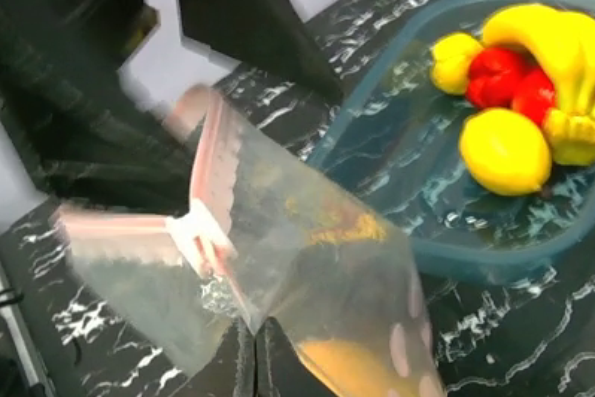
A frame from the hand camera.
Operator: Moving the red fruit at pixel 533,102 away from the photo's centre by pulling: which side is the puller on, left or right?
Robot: right
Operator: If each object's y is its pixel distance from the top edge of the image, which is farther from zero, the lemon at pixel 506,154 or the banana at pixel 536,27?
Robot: the lemon
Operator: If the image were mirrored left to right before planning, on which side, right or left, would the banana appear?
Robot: left
